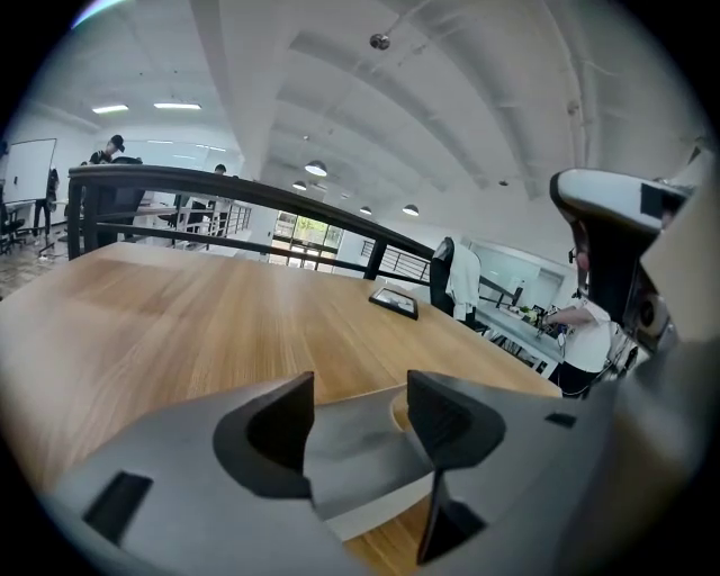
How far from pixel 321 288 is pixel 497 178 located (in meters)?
5.198

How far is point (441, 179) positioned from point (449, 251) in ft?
16.104

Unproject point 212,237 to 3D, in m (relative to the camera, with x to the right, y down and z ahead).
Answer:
(-0.573, -0.196, 0.513)

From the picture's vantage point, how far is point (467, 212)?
14.462ft

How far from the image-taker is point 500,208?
3691 mm

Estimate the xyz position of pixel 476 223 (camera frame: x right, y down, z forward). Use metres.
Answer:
(3.381, -1.934, 4.263)

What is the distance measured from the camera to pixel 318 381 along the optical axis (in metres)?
0.175

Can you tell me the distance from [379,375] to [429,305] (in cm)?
54.5

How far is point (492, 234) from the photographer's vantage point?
12.957 feet

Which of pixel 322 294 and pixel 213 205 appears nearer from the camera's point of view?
pixel 322 294

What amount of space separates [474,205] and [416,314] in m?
5.559

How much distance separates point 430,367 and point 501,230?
5.376 metres

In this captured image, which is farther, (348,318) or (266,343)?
(348,318)

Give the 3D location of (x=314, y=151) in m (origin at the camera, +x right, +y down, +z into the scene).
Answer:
(-1.403, -4.113, 4.157)

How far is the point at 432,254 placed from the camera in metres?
1.086

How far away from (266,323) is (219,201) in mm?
3587

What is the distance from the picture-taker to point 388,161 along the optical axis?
4073mm

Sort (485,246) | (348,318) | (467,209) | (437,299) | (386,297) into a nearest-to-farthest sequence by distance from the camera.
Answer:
(348,318)
(386,297)
(437,299)
(467,209)
(485,246)

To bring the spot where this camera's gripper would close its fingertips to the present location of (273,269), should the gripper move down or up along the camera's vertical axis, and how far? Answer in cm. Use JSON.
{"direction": "up", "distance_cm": 11.5}

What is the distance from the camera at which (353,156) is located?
4205mm

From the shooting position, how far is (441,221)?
5.062 m

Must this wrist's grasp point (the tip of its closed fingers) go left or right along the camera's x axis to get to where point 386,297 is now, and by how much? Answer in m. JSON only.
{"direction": "right", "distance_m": 0.074}

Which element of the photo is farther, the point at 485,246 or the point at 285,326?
the point at 485,246

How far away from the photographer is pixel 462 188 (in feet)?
14.022

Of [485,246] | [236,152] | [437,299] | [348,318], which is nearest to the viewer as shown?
[348,318]

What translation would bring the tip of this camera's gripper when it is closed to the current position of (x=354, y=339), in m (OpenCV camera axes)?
(-0.019, 0.034, 0.175)

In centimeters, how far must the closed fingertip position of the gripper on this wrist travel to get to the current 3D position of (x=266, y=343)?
16.6
